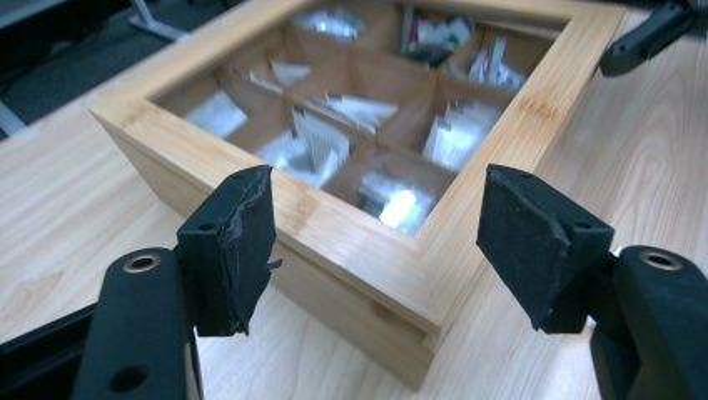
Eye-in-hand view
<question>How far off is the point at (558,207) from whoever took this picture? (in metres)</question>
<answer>About 0.080 metres</answer>
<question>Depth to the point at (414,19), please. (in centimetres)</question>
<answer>About 28.5 centimetres</answer>
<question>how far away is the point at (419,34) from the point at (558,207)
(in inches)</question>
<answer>About 9.6 inches</answer>
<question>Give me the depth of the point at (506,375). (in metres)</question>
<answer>About 0.189 metres</answer>
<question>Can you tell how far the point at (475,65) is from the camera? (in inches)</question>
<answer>About 9.5 inches</answer>
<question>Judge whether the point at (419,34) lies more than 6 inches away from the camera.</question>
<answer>Yes</answer>
